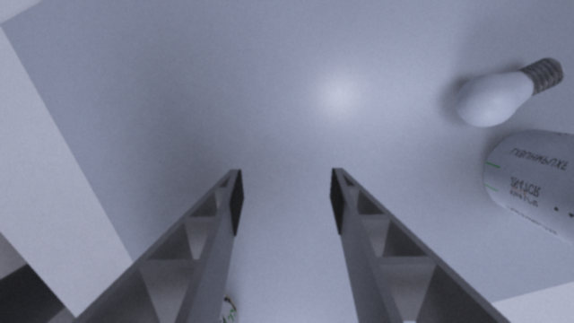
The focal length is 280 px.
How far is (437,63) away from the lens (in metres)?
0.171

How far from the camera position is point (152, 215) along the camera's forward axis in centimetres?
21.0

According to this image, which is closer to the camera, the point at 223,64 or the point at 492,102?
the point at 492,102

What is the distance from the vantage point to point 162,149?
0.649 ft

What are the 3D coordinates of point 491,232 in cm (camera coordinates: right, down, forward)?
(14.2, 4.9, 19.3)

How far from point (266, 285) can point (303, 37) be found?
181 mm

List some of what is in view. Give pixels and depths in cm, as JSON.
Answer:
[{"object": "bulb", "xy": [506, 91], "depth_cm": 14.5}]

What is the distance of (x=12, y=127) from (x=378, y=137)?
263 mm

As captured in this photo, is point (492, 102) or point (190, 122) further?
point (190, 122)

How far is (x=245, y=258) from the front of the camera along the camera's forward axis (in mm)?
213

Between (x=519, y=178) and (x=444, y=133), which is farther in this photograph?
(x=444, y=133)

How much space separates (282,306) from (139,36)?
8.66 inches

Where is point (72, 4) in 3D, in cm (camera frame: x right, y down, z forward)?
(-13.9, -10.2, 18.0)

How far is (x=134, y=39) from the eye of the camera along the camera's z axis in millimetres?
182

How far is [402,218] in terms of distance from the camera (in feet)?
0.641

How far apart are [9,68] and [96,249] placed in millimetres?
144

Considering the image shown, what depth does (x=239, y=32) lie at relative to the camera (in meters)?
0.176

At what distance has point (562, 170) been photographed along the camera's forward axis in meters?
0.127
